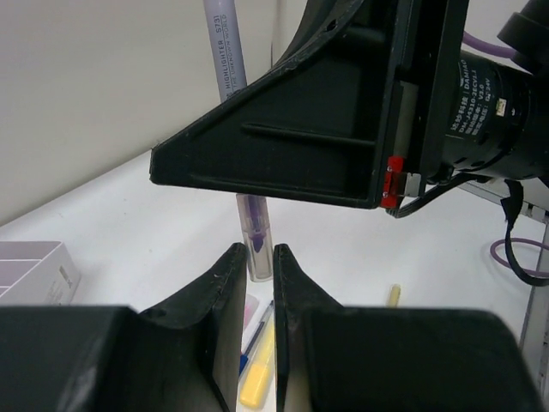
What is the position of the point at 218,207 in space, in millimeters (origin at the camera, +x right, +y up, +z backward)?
(-91, 6, -579)

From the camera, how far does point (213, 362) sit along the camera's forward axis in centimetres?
6.9

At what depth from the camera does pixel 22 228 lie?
0.52 m

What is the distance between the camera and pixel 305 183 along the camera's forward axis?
0.12m

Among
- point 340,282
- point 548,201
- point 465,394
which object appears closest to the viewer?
point 465,394

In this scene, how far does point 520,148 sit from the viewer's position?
6.22 inches

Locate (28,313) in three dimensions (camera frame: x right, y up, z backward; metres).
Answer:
(-0.025, -0.010, -0.034)

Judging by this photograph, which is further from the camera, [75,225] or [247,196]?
[75,225]

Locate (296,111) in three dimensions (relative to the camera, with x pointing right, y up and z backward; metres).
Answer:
(0.009, 0.036, -0.120)

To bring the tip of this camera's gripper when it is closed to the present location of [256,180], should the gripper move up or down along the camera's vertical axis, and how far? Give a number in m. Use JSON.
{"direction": "up", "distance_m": 0.028}

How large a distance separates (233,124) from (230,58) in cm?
2.4

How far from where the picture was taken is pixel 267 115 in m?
0.12

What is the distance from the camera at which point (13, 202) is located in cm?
52.8

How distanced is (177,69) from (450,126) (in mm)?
644

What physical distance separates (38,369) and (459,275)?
1.835 feet

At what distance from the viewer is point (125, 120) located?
2.067 ft

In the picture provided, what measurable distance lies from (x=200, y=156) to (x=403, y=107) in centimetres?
7.5

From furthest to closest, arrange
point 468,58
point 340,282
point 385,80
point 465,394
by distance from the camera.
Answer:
point 340,282
point 468,58
point 385,80
point 465,394

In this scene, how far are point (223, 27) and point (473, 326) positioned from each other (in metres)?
0.12

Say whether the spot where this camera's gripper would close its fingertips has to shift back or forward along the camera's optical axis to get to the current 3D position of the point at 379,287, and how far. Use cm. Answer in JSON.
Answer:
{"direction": "forward", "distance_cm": 32.7}

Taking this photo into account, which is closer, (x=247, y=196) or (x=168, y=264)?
(x=247, y=196)

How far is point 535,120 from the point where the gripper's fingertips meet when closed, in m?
0.14

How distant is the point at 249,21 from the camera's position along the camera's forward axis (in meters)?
0.77

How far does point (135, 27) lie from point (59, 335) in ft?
2.15

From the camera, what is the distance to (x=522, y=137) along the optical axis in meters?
0.15

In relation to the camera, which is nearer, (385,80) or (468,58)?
(385,80)

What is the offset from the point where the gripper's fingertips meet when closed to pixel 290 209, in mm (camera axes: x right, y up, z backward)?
(39, 19, -434)
